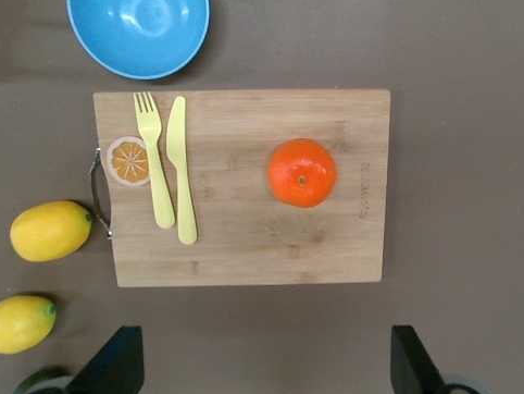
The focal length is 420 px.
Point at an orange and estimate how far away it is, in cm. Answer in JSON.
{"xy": [302, 171], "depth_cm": 43.2}
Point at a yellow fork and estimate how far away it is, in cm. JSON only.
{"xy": [145, 106], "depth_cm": 46.2}
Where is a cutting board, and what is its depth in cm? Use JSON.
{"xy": [259, 241], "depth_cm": 51.0}
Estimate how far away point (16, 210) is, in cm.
50.3
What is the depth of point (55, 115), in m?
0.477
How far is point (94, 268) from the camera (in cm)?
52.5
